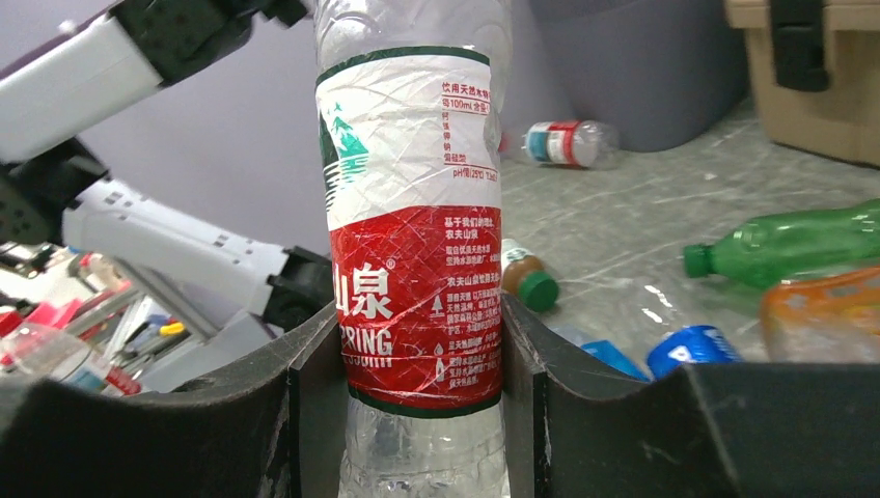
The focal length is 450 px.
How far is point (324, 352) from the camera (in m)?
0.100
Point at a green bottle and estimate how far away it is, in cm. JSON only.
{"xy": [787, 244], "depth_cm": 34.8}
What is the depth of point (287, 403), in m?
0.078
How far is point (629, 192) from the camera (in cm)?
56.4
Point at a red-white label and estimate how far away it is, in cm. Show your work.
Location: (411, 171)
Endpoints: (400, 51), (432, 409)
Apparent span = sqrt((432 - 400)^2 + (409 - 51)^2) = 359 px
True span ≈ 8.2 cm
Depth = focal length * true span / apparent span = 450 * 8.2 / 359 = 10.3 cm
